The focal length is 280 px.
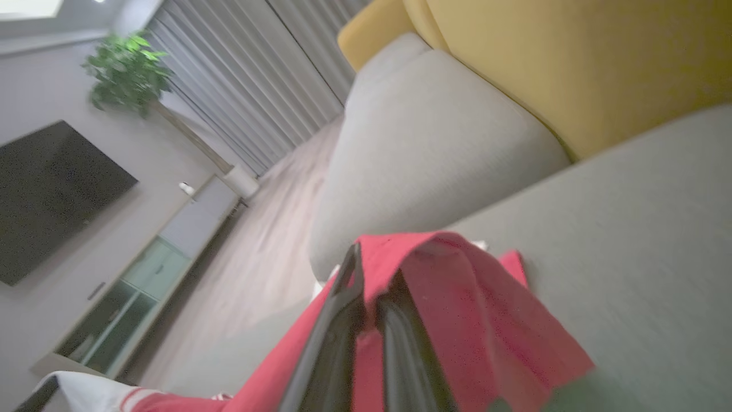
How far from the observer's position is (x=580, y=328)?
0.650 ft

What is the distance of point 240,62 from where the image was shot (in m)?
3.253

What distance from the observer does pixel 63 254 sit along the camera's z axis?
1.876m

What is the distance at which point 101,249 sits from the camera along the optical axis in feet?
6.863

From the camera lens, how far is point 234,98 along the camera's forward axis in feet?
11.495

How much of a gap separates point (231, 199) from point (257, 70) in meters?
1.599

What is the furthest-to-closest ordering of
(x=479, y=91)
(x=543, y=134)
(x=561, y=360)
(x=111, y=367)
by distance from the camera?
(x=111, y=367) > (x=479, y=91) > (x=543, y=134) > (x=561, y=360)

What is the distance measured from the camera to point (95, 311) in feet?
5.577

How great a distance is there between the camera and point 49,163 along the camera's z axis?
1956mm

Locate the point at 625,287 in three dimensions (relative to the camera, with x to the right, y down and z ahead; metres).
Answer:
(0.189, 0.043, 0.199)

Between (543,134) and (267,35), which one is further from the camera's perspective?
(267,35)

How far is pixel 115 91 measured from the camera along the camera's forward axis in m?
2.632

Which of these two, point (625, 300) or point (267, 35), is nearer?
point (625, 300)

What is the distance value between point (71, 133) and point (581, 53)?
328.0 cm

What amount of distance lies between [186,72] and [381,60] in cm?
274.2

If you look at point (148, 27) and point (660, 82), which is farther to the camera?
point (148, 27)

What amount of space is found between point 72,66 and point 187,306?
2.551 metres

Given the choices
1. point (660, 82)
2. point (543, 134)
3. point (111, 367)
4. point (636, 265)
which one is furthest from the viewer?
point (111, 367)

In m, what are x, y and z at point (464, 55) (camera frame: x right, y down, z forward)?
(0.328, -0.580, 0.933)

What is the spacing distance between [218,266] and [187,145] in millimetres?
1834

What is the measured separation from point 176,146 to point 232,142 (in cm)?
83.0

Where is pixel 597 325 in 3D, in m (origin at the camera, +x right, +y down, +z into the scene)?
(0.163, 0.068, 0.193)

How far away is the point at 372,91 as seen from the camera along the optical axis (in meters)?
1.323
